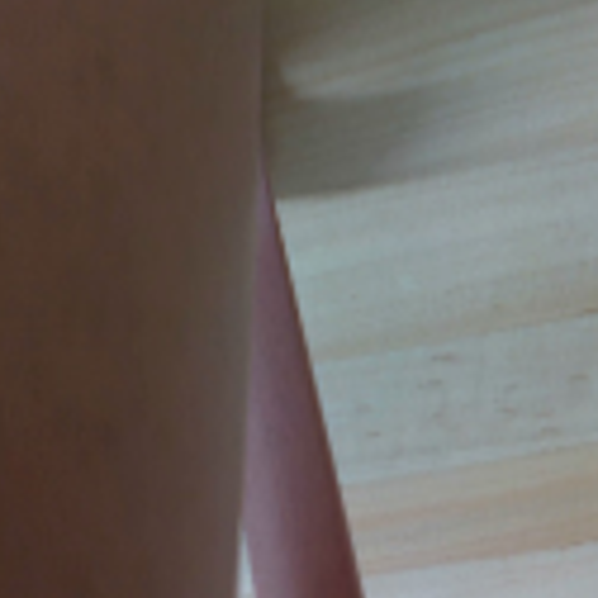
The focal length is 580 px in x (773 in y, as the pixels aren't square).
> Where along the depth axis is the spot at pixel (529,348), counting from the camera? No need to be exact.
Approximately 14cm.
> distance camera the spot at pixel (495,21)
No need to be exact.
Approximately 10cm.
> Would you say the spot at pixel (514,339) lies more than 9cm from where the camera is? Reply YES or NO.
YES.
> Camera-wise, the spot at pixel (415,277) or the spot at pixel (510,562), which is closer?
The spot at pixel (415,277).
> What distance separates the spot at pixel (429,500) from the camera? No need to be exact.
Approximately 17cm.
> distance camera the spot at pixel (552,83)
No need to be exact.
Approximately 11cm.
> How far do you reckon the spot at pixel (552,83) is from the spot at pixel (510,562)? No need to be exact.
Approximately 12cm.
> distance the spot at pixel (415,277) and the spot at pixel (514,339)
No need to be exact.
Approximately 3cm.
